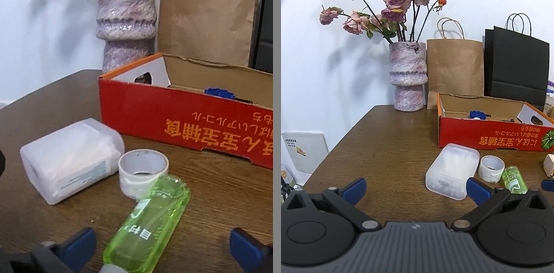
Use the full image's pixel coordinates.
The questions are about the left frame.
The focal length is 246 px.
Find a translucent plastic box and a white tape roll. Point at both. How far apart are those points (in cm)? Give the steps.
Translucent plastic box: pixel (71, 161), depth ≈ 19.3 cm
White tape roll: pixel (130, 182), depth ≈ 20.4 cm
Gap in the image plane ≈ 5.1 cm
Depth gap = 20.4 - 19.3 = 1.1 cm
Distance = sqrt(gap in the image plane^2 + depth gap^2) = sqrt(5.1^2 + 1.1^2) = 5.2 cm
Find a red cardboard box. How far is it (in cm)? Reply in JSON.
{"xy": [229, 132], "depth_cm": 25.6}
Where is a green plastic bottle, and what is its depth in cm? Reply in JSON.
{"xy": [150, 225], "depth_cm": 15.4}
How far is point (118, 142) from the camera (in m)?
0.219
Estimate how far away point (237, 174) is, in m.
0.254
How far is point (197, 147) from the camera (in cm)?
28.2
